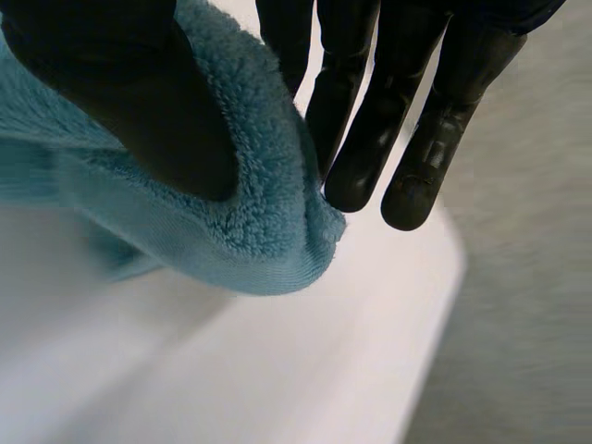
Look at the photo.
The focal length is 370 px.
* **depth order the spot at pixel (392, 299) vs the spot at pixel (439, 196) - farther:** the spot at pixel (439, 196)
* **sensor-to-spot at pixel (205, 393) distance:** 23 centimetres
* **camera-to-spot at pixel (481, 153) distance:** 57 centimetres
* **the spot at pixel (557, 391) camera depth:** 66 centimetres
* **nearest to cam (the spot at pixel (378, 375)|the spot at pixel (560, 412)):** the spot at pixel (378, 375)
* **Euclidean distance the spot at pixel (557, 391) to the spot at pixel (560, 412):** 5 centimetres
